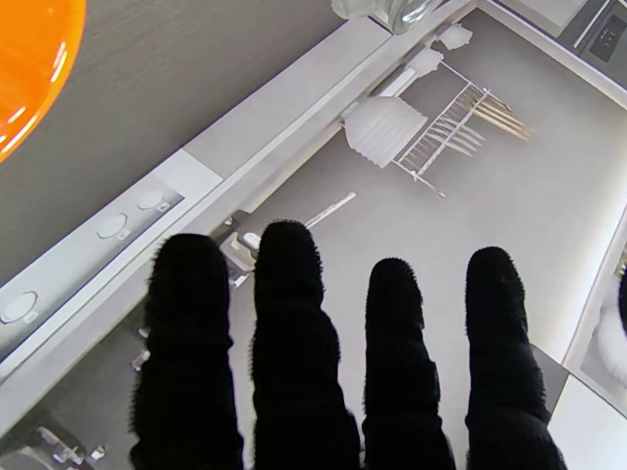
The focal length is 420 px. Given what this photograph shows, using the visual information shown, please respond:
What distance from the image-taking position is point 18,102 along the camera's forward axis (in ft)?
0.639

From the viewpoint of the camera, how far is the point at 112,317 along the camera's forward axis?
416 mm

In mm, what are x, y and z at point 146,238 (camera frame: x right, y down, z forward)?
(-162, 4, 450)

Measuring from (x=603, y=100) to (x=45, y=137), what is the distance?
0.722 meters

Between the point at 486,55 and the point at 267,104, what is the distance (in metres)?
0.347

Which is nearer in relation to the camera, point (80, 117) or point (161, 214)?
point (80, 117)

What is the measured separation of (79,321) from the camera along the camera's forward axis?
16.31 inches

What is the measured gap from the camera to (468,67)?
0.595m

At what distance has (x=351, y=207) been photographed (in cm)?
48.2

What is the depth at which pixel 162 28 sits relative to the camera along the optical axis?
12.39 inches

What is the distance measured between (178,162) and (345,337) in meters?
0.259

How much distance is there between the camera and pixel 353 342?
1.378ft

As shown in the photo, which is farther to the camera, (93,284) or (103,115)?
(93,284)

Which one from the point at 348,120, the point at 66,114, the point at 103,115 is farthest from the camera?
the point at 348,120

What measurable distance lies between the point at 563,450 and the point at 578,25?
2.354 ft

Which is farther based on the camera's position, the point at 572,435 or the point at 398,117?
the point at 398,117

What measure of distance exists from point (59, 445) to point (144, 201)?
22.7cm

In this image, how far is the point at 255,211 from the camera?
18.51 inches

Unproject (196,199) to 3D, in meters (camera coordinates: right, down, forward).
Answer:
(-0.119, -0.038, 0.470)

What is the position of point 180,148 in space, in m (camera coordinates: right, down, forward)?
(-0.141, -0.094, 0.489)

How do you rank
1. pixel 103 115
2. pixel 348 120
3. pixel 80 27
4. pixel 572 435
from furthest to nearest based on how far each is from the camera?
pixel 348 120
pixel 572 435
pixel 103 115
pixel 80 27

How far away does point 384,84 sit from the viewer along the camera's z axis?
55.6 centimetres

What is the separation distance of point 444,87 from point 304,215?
28.1 centimetres
